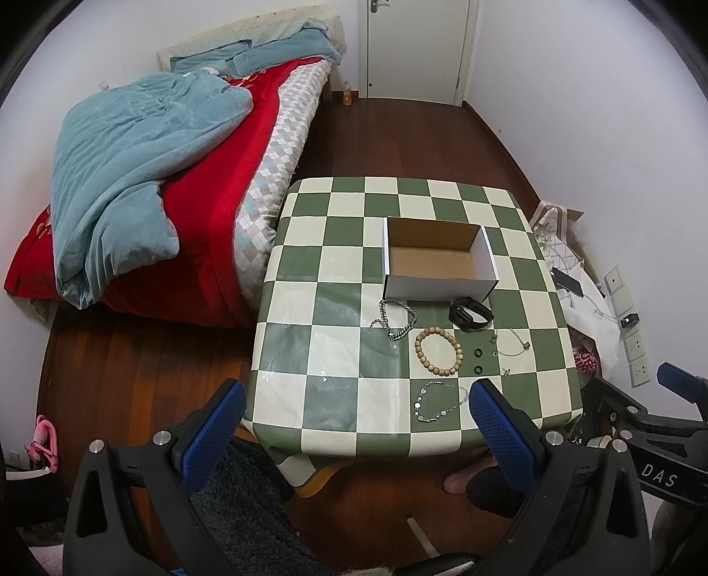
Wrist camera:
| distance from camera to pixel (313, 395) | 372 mm |
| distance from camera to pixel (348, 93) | 1772 mm |
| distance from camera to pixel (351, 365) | 394 mm |
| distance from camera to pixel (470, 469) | 597 mm |
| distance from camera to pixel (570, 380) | 365 mm |
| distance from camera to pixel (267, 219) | 557 mm |
